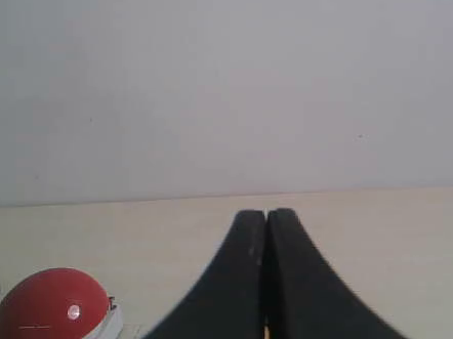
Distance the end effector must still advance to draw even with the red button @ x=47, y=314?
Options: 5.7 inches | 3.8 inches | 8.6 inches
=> 8.6 inches
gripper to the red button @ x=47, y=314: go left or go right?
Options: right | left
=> left
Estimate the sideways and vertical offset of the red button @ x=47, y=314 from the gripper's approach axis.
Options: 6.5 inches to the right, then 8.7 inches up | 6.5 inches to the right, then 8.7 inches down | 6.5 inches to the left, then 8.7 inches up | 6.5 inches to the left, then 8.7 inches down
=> 6.5 inches to the left, then 8.7 inches down
